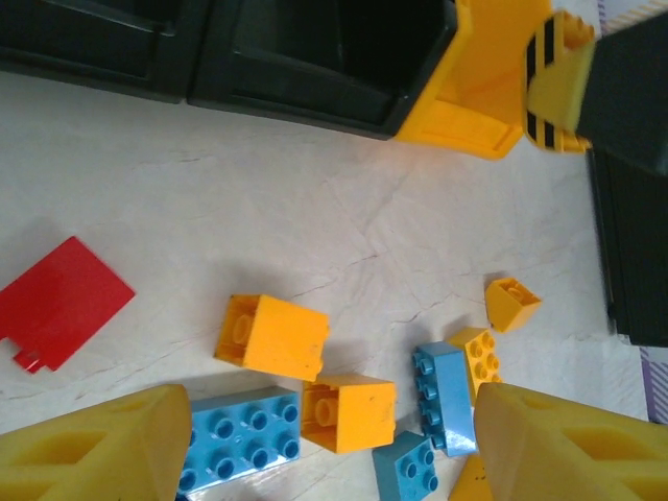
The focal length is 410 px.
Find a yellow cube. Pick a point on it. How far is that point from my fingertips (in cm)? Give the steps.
Where the fingertips would meet: at (331, 406), depth ≈ 9.3 cm
Yellow cube: at (275, 336), depth ≈ 17.8 cm
Ahead = object depth - fingertip depth = 17.8 - 9.3 = 8.5 cm
Right of the fingertips ≈ -2.4 cm
Down from the fingertips ≈ 0.2 cm
Straight-line distance = √(ahead² + right² + down²) = √(8.5² + (-2.4)² + 0.2²) = 8.8 cm
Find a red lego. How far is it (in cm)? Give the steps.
Pixel: (61, 302)
Opposite edges: (24, 273), (87, 340)
Span in pixels = √((87 - 24)² + (340 - 273)²) = 92 px
Real span ≈ 3.1 cm
Distance from the camera = focal length × real span / span in pixels = 410 × 3.1 / 92 = 13.8 cm
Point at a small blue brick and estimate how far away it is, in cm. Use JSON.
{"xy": [244, 432], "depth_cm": 17.8}
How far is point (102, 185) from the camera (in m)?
0.170
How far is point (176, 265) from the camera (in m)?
0.186
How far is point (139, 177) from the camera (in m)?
0.179
